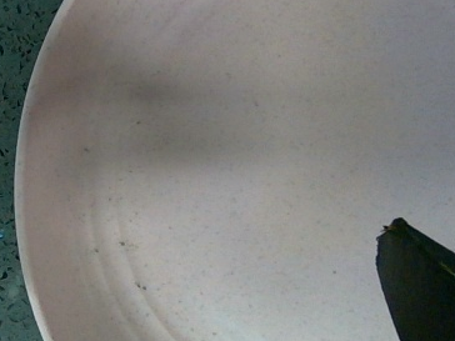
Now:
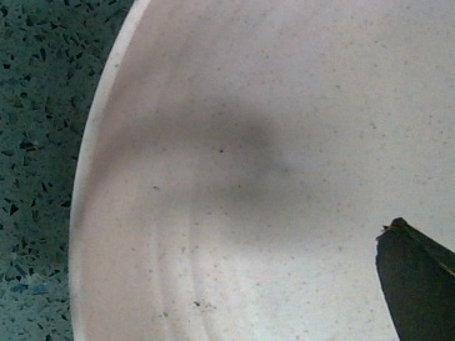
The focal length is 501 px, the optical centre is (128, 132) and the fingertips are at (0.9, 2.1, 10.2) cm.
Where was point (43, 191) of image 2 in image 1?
[0, 156]
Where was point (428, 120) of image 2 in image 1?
[298, 99]
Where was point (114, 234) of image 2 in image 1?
[53, 184]
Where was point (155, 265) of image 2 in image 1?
[87, 211]
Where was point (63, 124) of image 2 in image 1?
[16, 103]
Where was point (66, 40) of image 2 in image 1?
[19, 40]
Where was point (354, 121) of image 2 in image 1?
[241, 100]
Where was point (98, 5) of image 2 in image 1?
[43, 13]
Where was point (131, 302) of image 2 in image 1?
[69, 239]
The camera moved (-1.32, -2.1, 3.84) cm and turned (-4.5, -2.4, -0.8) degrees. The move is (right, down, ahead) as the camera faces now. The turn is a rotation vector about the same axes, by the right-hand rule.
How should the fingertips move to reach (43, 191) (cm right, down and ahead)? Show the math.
Match in image 1: (0, 156)
Lens distortion: small
Without the rotation = (0, 156) rotated by (4.5, 2.4, 0.8) degrees = (22, 115)
Shift in y = 115 - 191 = -76 px
Pixels from centre = 115 - 132 = -17 px
Depth = (focal length · move down - pixels from centre · move ahead) / shift = (501 · (-2.1) - (-17) · 3.84) / (-76) = (-1052.1 - (-65.28)) / (-76) = -986.82 / (-76) = 13.0 cm
Right of the camera = (x - centre x) · depth / focal length = (43 - 128) · 13.0 / 501 = -2.2 cm
Down from the camera = (y - centre y) · depth / focal length = (191 - 132) · 13.0 / 501 = 1.5 cm
From the fingertips = (right, down, depth) - fingertips = (-2.2, 1.5, 13.0) - (0.9, 2.1, 10.2) = (-3.1, -0.6, 2.8) cm
If I closed now, would that point be between the fingertips? no
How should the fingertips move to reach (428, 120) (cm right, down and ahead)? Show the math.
Match in image 1: (298, 99)
Lens distortion: small
Without the rotation = (298, 99) rotated by (4.5, 2.4, 0.8) degrees = (324, 61)
Shift in x = 324 - 428 = -104 px
Pixels from centre = 324 - 128 = 196 px
Depth = (focal length · move right - pixels from centre · move ahead) / shift = (501 · (-1.32) - 196 · 3.84) / (-104) = (-661.32 - 752.64) / (-104) = -1413.96 / (-104) = 13.6 cm
Right of the camera = (x - centre x) · depth / focal length = (428 - 128) · 13.6 / 501 = 8.1 cm
Down from the camera = (y - centre y) · depth / focal length = (120 - 132) · 13.6 / 501 = -0.3 cm
From the fingertips = (right, down, depth) - fingertips = (8.1, -0.3, 13.6) - (0.9, 2.1, 10.2) = (7.2, -2.4, 3.4) cm
If I closed now, would that point be between the fingertips? no
